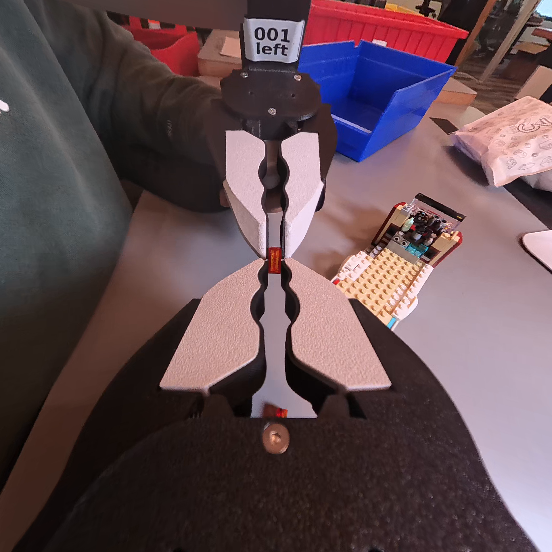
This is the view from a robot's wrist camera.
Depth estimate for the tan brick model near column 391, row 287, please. 8.3 in
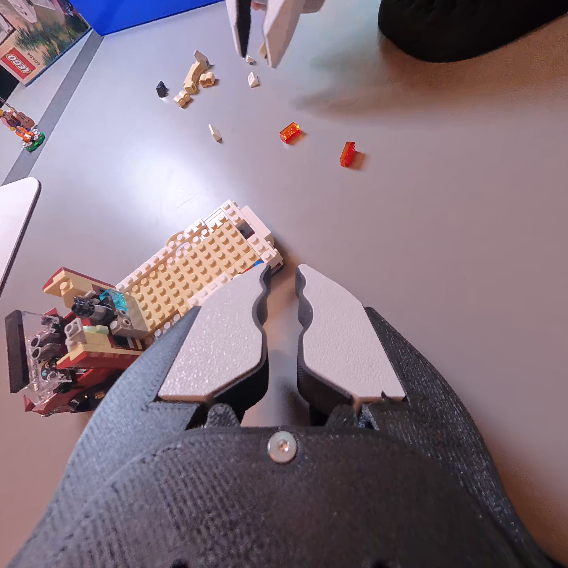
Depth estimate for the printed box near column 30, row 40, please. 15.7 in
